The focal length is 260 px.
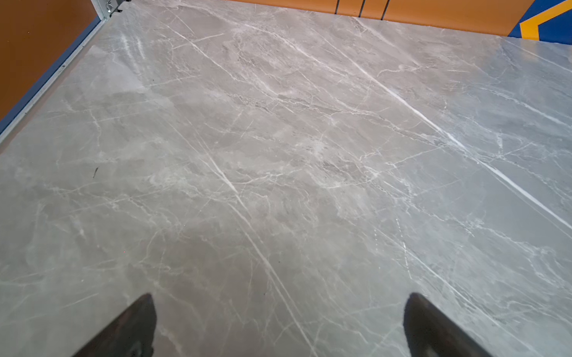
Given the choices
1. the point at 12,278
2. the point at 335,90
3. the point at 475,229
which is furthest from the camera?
the point at 335,90

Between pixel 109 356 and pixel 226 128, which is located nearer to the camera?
pixel 109 356

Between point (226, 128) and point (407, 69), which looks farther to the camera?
point (407, 69)

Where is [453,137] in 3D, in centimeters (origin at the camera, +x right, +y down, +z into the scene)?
(16.5, -3.8, 25.1)

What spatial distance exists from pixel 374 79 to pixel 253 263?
0.233 metres

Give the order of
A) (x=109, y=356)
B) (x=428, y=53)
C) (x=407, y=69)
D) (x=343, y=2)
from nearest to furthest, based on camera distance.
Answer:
(x=109, y=356), (x=407, y=69), (x=428, y=53), (x=343, y=2)

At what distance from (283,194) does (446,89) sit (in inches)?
9.24

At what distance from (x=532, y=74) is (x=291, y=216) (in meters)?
0.374

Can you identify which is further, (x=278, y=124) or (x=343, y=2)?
(x=343, y=2)

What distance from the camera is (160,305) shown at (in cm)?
15.7

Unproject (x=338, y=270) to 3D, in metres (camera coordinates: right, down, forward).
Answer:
(0.035, 0.058, 0.176)

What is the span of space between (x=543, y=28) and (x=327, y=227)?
0.491 meters

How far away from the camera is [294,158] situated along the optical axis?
221 mm

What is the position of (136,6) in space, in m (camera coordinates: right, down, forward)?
(-0.201, -0.217, 0.332)

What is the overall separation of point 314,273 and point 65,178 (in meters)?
0.195

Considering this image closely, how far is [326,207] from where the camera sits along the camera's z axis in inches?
7.85

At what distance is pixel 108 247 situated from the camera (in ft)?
0.559

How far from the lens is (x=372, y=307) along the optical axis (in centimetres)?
16.6

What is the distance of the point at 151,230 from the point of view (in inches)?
7.04

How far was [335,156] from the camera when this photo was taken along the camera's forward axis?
0.741 ft

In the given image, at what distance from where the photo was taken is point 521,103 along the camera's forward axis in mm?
290

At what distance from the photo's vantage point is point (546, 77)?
1.069 ft

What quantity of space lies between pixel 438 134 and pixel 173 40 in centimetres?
30.9
